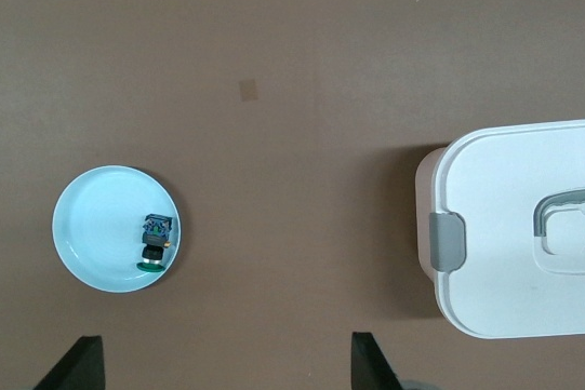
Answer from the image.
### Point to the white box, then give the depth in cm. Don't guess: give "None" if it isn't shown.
column 513, row 243, 45.4 cm

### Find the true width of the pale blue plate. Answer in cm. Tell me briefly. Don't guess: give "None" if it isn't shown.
The real-world width of the pale blue plate is close to 18.6 cm.

